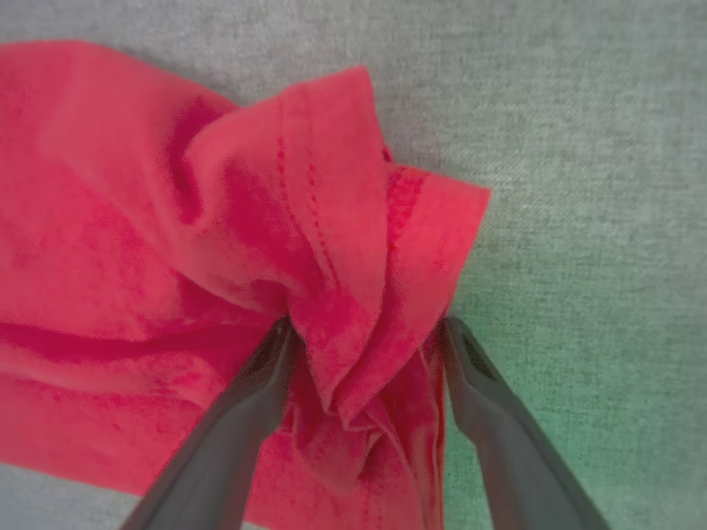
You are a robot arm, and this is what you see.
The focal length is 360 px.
Input: Determine the distance from pixel (x=65, y=167) to pixel (x=615, y=408). Use centimeters. No need to be exact. Just the number.
Output: 15
Input: I'd like to know the distance between pixel (x=297, y=458) and pixel (x=652, y=23). Use centimeters. No need to be exact. Just the number.
Output: 14
Input: Guess how far pixel (x=652, y=23) is from the lens. Use centimeters. No need to be exact. Just the number.
Output: 8
Input: How much is the distance from pixel (x=277, y=380) to pixel (x=543, y=51) in centimeters? No need to be exact. Just the number.
Output: 10
Input: Pixel (x=297, y=458) is it farther from camera than pixel (x=277, y=380)? Answer yes or no.
Output: yes
